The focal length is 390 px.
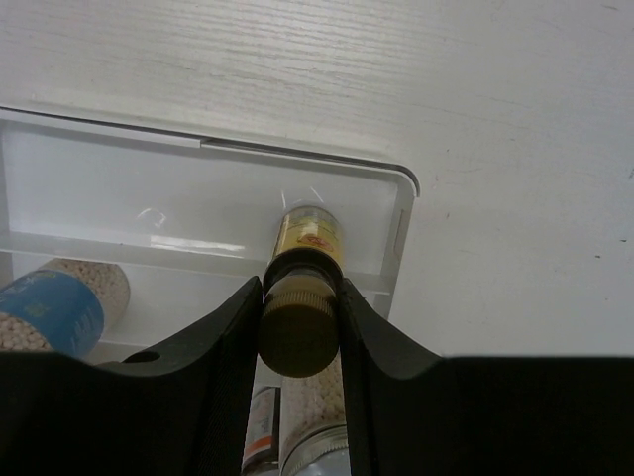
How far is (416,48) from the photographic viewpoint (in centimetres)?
25.1

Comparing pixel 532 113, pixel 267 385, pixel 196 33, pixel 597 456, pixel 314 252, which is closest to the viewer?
pixel 597 456

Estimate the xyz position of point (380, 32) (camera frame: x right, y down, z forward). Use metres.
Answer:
(0.041, -0.136, 0.247)

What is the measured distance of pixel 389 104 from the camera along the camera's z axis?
26.0 cm

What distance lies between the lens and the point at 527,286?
0.304m

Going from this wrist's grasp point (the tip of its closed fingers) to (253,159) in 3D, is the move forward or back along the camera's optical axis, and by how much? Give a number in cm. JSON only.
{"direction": "forward", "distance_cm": 10.9}

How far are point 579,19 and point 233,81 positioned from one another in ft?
0.754

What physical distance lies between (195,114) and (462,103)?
0.179 m

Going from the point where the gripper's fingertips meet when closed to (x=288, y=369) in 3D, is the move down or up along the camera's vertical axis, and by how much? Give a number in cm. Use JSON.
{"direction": "down", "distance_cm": 2.5}

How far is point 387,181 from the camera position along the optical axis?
26.9 centimetres

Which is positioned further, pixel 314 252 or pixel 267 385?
pixel 267 385

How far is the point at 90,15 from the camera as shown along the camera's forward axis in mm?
235

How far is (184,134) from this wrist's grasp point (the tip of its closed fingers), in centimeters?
12.3

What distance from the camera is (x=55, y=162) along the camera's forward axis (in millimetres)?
251

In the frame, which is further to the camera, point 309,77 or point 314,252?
point 309,77

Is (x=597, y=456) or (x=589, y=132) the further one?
(x=589, y=132)

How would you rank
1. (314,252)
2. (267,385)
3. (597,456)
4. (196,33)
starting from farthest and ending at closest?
(267,385)
(196,33)
(314,252)
(597,456)

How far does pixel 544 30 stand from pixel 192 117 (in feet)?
0.783

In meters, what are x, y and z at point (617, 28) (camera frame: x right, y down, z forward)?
(0.198, -0.142, 0.254)

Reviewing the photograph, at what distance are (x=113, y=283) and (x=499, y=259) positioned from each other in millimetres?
279

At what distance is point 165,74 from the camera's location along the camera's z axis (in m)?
0.247

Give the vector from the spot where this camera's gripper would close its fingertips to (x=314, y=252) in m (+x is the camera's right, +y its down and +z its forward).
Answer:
(0.005, -0.013, 0.013)

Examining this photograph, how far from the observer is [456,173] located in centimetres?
27.6

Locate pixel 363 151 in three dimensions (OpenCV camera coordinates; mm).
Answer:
(31, -64, 267)

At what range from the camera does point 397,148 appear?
26.8cm

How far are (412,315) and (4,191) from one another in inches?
11.79

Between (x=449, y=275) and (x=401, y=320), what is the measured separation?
0.168ft
